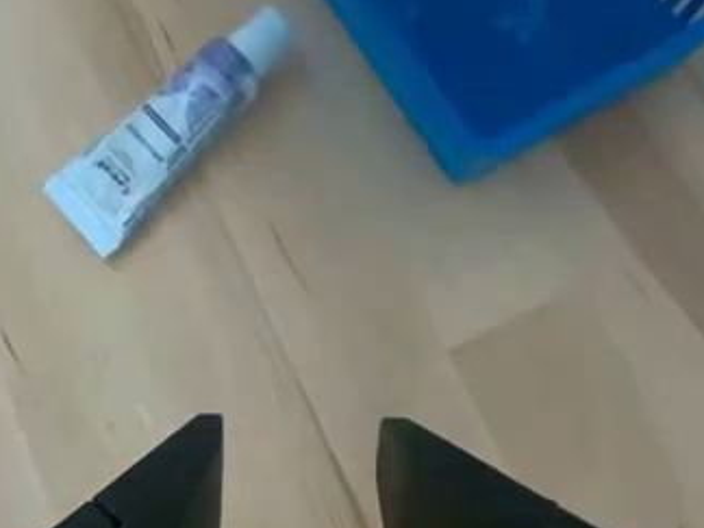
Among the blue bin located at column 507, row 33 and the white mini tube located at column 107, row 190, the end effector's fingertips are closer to the white mini tube.
